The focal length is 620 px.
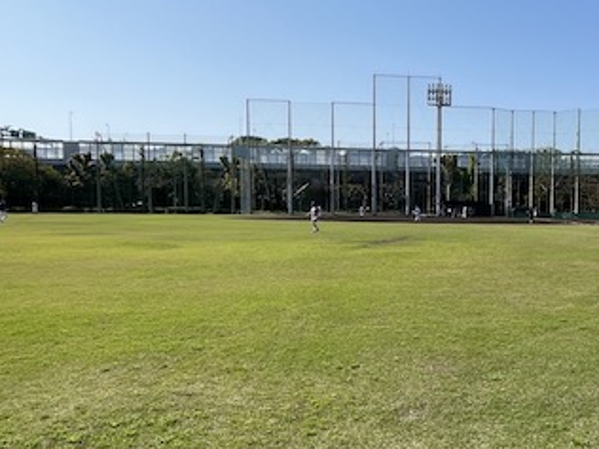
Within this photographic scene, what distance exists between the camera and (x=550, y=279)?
9.96 meters

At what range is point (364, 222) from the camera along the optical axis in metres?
41.4

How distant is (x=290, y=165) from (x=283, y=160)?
22.4 ft

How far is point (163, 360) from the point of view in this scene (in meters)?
5.23

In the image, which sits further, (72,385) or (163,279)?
(163,279)

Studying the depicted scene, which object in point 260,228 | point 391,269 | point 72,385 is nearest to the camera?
point 72,385

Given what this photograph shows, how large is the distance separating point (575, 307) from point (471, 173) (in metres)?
59.7

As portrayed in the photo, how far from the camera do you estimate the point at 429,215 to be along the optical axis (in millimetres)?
56471

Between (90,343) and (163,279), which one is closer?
(90,343)

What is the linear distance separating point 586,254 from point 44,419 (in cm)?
1380

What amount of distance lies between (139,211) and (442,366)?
231 feet

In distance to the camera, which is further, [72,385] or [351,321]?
[351,321]

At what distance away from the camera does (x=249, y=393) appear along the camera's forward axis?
4337 millimetres

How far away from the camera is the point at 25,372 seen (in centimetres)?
496

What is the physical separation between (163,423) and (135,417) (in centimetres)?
22

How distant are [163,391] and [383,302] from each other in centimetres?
409

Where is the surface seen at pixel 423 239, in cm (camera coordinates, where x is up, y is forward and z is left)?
(-53, 2097, -428)

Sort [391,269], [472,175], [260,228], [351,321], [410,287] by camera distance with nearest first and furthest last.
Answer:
1. [351,321]
2. [410,287]
3. [391,269]
4. [260,228]
5. [472,175]

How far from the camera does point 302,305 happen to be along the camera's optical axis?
777 centimetres

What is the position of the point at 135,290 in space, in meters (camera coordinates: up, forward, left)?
(-0.96, 9.25, 2.34)

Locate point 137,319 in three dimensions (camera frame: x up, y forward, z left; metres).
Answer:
(-1.05, 7.04, 1.76)

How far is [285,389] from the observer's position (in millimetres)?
4397

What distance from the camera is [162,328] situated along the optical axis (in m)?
6.49
